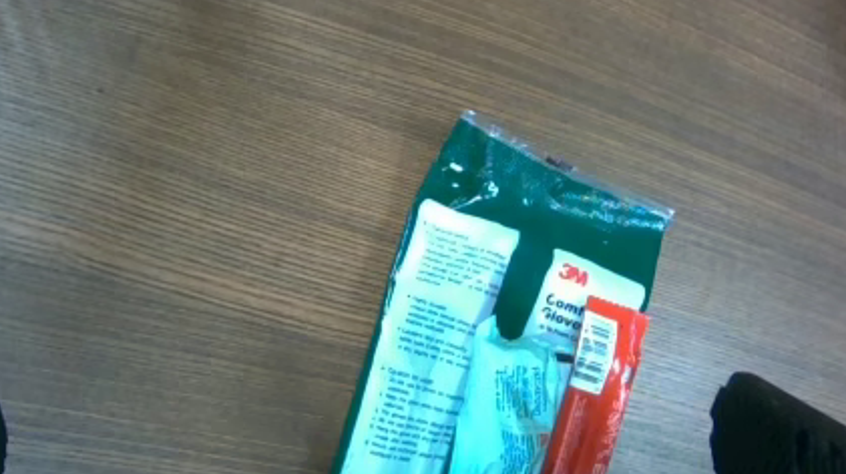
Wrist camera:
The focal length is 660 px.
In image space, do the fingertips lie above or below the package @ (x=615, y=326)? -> below
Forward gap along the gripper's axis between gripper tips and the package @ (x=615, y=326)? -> 188 mm
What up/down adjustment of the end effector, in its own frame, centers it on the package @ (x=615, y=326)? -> down 133 mm
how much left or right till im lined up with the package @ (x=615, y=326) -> right 120 mm
